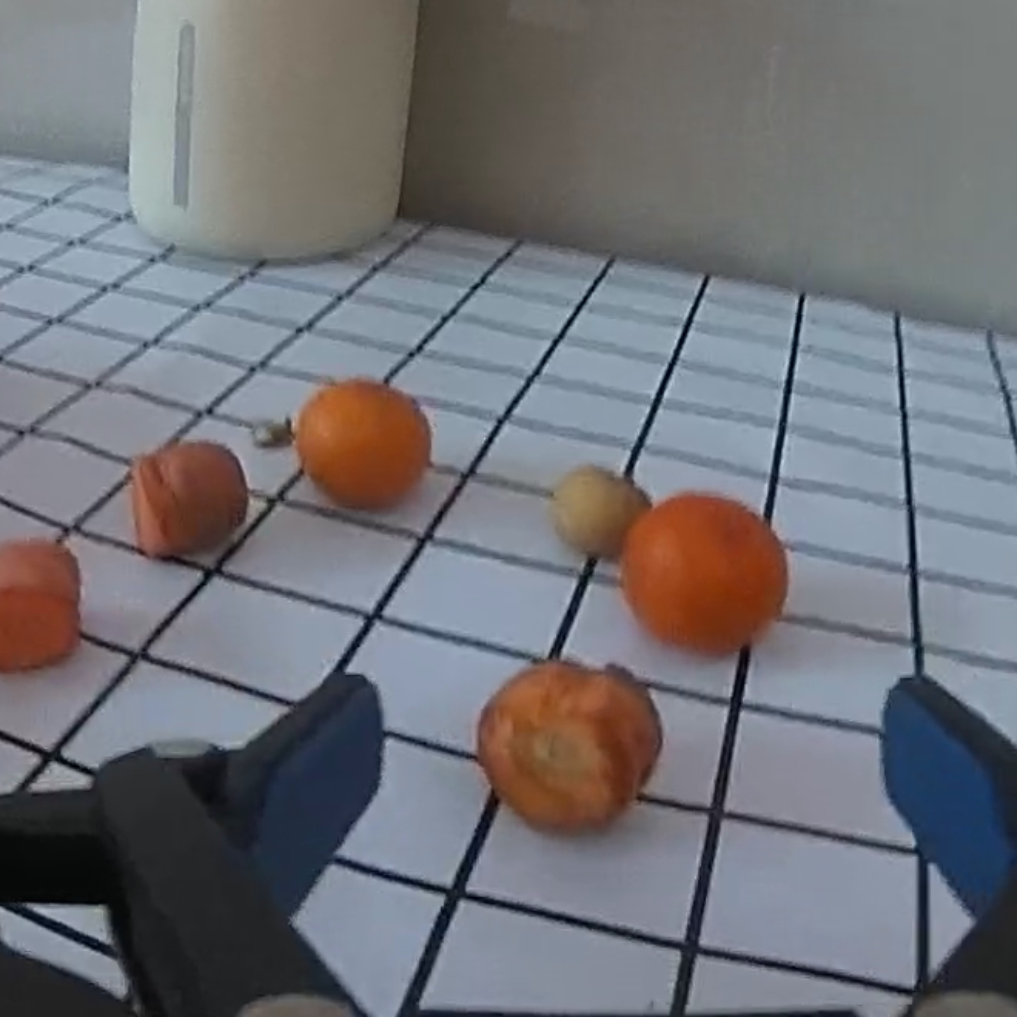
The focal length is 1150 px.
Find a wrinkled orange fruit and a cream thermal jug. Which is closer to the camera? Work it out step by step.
Wrinkled orange fruit: pixel (361, 430), depth ~ 32.0 cm
Cream thermal jug: pixel (276, 6), depth ~ 44.5 cm
Comparison: 32.0 < 44.5
Closer to the camera: wrinkled orange fruit
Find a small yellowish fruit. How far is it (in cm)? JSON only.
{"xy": [592, 507], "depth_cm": 32.1}
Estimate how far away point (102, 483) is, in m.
0.322
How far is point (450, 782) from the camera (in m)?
0.241
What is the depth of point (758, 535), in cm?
28.9
